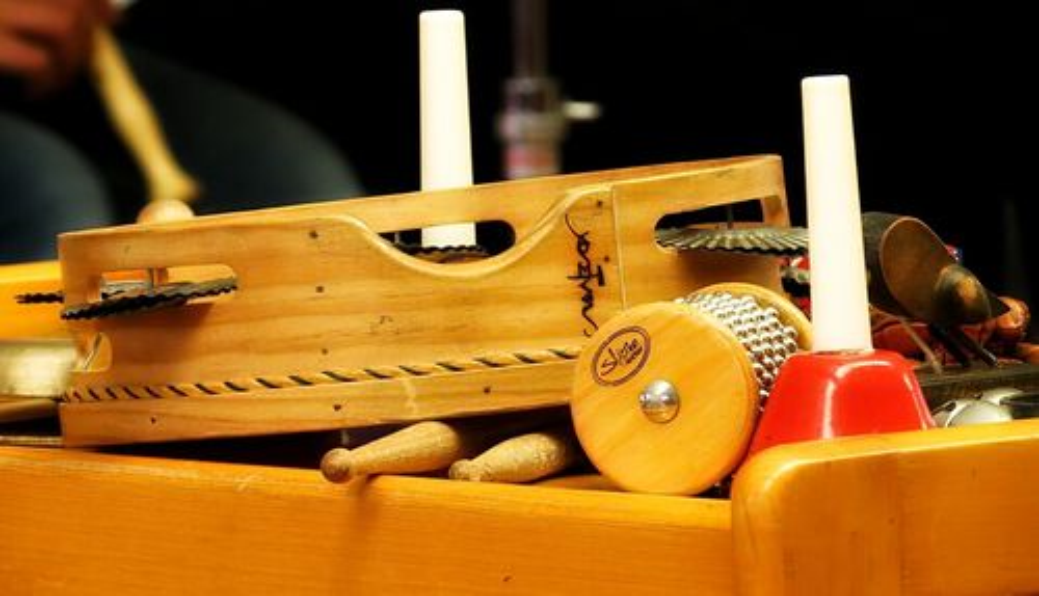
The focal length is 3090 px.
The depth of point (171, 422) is 108.8 centimetres.
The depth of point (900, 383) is 95.6 centimetres.
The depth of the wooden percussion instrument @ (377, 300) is 104.9 centimetres.
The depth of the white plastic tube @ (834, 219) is 96.0 centimetres.
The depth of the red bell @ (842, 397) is 94.7 centimetres.
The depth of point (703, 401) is 95.6 centimetres.
